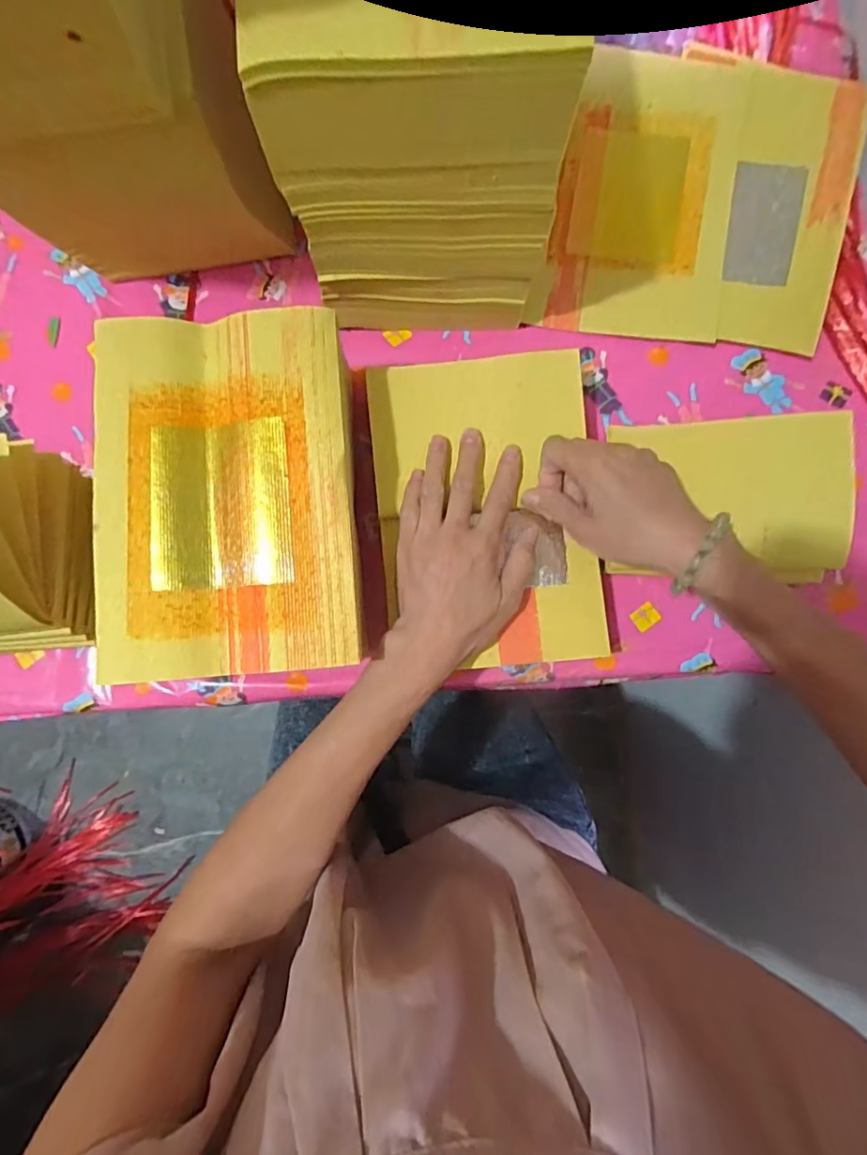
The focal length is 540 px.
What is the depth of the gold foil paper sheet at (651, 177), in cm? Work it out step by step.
Edge pixels: (655, 53), (619, 337)
Physical size ≈ 24.1 cm
Size in pixels = √((655 - 619)² + (337 - 53)²) = 286 px
Distance from the camera = focal length · physical size / size in pixels = 540 · 24.1 / 286 = 45.5 cm
